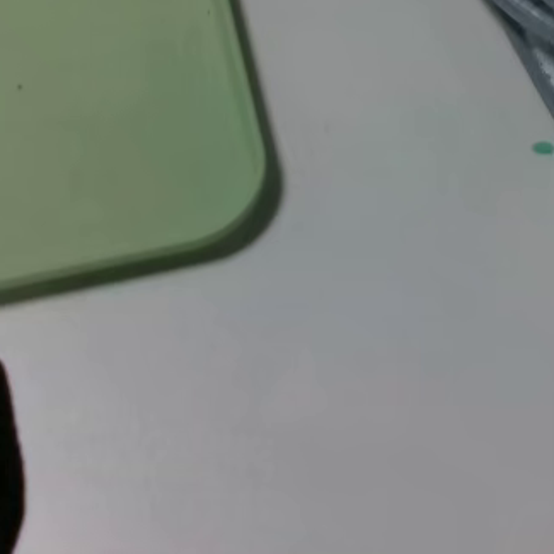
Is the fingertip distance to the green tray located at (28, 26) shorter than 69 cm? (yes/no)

yes

